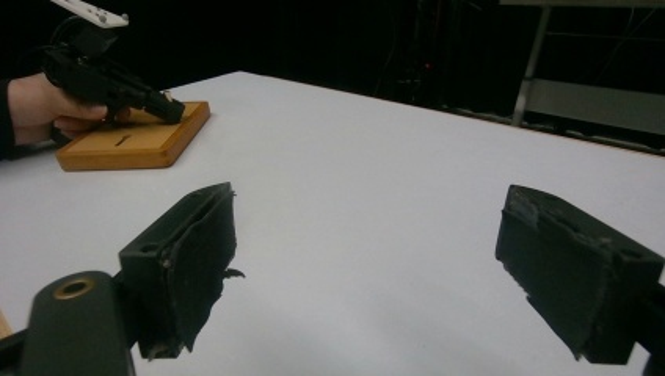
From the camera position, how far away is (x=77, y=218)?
0.296 meters

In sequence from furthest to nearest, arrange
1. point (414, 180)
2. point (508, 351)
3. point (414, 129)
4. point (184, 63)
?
1. point (184, 63)
2. point (414, 129)
3. point (414, 180)
4. point (508, 351)

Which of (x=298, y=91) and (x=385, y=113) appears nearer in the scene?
(x=385, y=113)

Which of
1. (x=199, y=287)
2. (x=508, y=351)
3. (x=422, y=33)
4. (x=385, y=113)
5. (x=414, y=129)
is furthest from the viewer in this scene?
(x=422, y=33)

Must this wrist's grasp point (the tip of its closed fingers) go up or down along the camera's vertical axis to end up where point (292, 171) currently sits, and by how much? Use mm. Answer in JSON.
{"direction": "up", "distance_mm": 24}

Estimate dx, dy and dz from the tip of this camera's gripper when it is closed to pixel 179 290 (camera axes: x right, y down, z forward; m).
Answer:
(-0.038, 0.013, -0.047)

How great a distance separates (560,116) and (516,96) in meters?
0.232

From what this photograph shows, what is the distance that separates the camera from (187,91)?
0.623 metres

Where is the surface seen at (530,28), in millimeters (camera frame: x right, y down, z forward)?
(853, -681, 1450)

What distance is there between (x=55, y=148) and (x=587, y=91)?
1.851m

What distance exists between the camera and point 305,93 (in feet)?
1.987

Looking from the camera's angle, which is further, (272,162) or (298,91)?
(298,91)

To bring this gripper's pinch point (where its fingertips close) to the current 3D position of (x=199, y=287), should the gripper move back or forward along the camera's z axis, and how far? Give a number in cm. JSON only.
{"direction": "back", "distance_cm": 3.8}

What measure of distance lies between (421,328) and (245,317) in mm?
105

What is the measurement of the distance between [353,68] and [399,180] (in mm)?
1347

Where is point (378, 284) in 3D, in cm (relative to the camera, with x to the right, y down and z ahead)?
(3.1, 6.5, 22.7)

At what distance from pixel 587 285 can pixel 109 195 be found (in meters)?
0.373

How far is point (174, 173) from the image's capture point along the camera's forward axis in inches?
14.32

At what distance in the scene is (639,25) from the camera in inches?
55.72

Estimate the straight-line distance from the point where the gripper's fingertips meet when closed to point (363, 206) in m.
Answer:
0.194

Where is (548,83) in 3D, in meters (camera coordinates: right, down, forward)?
(0.975, -0.469, 1.526)

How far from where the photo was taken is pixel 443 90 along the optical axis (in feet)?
5.408

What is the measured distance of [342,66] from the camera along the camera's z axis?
1.569 m

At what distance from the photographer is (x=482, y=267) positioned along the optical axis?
0.239 meters

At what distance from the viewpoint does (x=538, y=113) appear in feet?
5.370

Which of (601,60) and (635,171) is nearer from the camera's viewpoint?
(635,171)

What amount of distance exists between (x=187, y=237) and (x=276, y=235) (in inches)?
8.12
